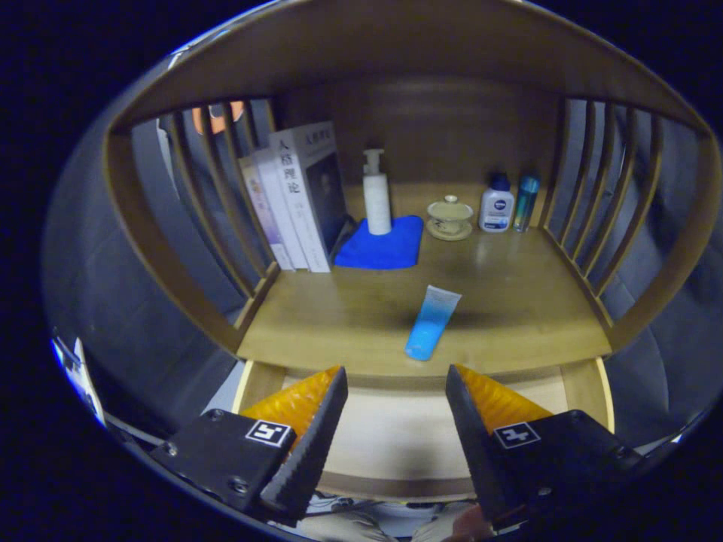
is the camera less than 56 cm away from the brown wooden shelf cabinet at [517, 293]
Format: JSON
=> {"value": true}
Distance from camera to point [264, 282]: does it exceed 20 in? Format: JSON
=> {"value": false}
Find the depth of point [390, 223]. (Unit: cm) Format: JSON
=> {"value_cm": 45}
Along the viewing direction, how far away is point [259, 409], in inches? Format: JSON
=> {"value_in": 3}
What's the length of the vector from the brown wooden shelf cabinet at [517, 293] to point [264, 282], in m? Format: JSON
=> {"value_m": 0.39}
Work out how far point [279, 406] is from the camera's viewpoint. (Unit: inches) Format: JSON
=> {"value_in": 4}
